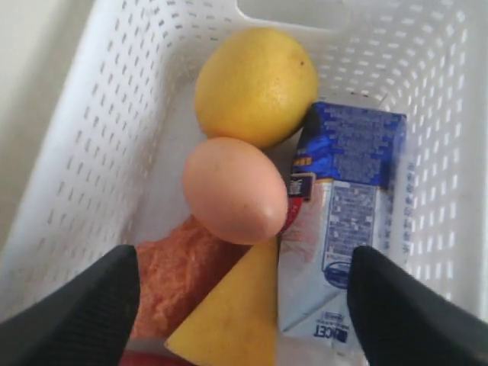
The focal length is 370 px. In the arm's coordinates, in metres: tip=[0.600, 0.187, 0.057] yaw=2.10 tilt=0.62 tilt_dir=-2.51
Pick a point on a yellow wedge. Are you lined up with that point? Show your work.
Yellow wedge: at (232, 313)
Spot straight below the gripper: (250, 271)
Offset right in the picture ~ -0.008 m
Offset up in the picture ~ -0.017 m
Picture right, in the arm's axes = (cos(yaw), sin(yaw)) = (cos(2.10), sin(2.10)) = (-0.505, 0.863)
Picture up, in the arm's axes = (-sin(yaw), cos(yaw)) = (-0.863, -0.505)
Move = offset right * picture right + offset up * picture up = -0.008 * (-0.505, 0.863) + (-0.017) * (-0.863, -0.505) = (0.019, 0.002) m
Goal = tip + move = (0.600, 0.187) + (0.019, 0.002) = (0.619, 0.189) m
Length of the move = sqrt(0.019**2 + 0.002**2) = 0.019 m
Lined up (within 0.02 m)? 0.019 < 0.02, so yes
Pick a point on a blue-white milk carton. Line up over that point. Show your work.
Blue-white milk carton: at (343, 220)
Spot straight below the gripper: (250, 271)
Offset right in the picture ~ 0.039 m
Offset up in the picture ~ 0.021 m
Picture right, in the arm's axes = (cos(yaw), sin(yaw)) = (cos(2.10), sin(2.10)) = (-0.505, 0.863)
Picture up, in the arm's axes = (-sin(yaw), cos(yaw)) = (-0.863, -0.505)
Move = offset right * picture right + offset up * picture up = 0.039 * (-0.505, 0.863) + 0.021 * (-0.863, -0.505) = (-0.038, 0.023) m
Goal = tip + move = (0.600, 0.187) + (-0.038, 0.023) = (0.562, 0.210) m
Length of the move = sqrt((-0.038)**2 + 0.023**2) = 0.044 m
Lined up to begin with (within 0.02 m)? 0.044 >= 0.02, so no
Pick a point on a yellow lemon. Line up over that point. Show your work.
Yellow lemon: at (256, 85)
Spot straight below the gripper: (250, 271)
Offset right in the picture ~ 0.002 m
Offset up in the picture ~ 0.081 m
Picture right, in the arm's axes = (cos(yaw), sin(yaw)) = (cos(2.10), sin(2.10)) = (-0.505, 0.863)
Picture up, in the arm's axes = (-sin(yaw), cos(yaw)) = (-0.863, -0.505)
Move = offset right * picture right + offset up * picture up = 0.002 * (-0.505, 0.863) + 0.081 * (-0.863, -0.505) = (-0.071, -0.039) m
Goal = tip + move = (0.600, 0.187) + (-0.071, -0.039) = (0.529, 0.148) m
Length of the move = sqrt((-0.071)**2 + (-0.039)**2) = 0.081 m
Lined up to begin with (within 0.02 m)? 0.081 >= 0.02, so no
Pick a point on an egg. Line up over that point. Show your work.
Egg: at (235, 190)
Spot straight below the gripper: (250, 271)
Offset right in the picture ~ -0.007 m
Offset up in the picture ~ 0.033 m
Picture right, in the arm's axes = (cos(yaw), sin(yaw)) = (cos(2.10), sin(2.10)) = (-0.505, 0.863)
Picture up, in the arm's axes = (-sin(yaw), cos(yaw)) = (-0.863, -0.505)
Move = offset right * picture right + offset up * picture up = -0.007 * (-0.505, 0.863) + 0.033 * (-0.863, -0.505) = (-0.025, -0.023) m
Goal = tip + move = (0.600, 0.187) + (-0.025, -0.023) = (0.575, 0.164) m
Length of the move = sqrt((-0.025)**2 + (-0.023)**2) = 0.034 m
Lined up to begin with (within 0.02 m)? 0.034 >= 0.02, so no
